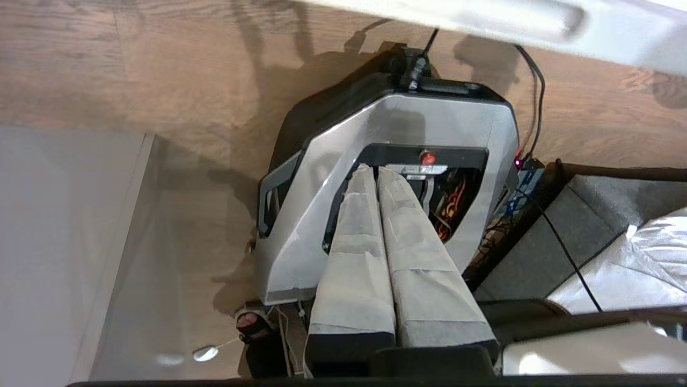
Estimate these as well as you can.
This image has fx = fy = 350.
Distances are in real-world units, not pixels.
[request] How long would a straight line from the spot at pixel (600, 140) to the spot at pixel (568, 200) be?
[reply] Somewhere around 24.4 centimetres.
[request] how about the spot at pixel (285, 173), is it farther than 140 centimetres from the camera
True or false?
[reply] false
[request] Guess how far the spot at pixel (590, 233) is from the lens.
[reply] Close to 98.0 centimetres.
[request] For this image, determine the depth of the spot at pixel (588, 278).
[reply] Around 97.1 centimetres.
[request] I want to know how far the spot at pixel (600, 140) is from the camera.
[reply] The spot at pixel (600, 140) sits about 111.5 centimetres away.
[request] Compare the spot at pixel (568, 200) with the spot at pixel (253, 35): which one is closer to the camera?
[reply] The spot at pixel (253, 35), I think.
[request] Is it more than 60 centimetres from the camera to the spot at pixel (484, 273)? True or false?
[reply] true
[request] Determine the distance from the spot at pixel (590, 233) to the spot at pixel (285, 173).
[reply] ~88.6 centimetres
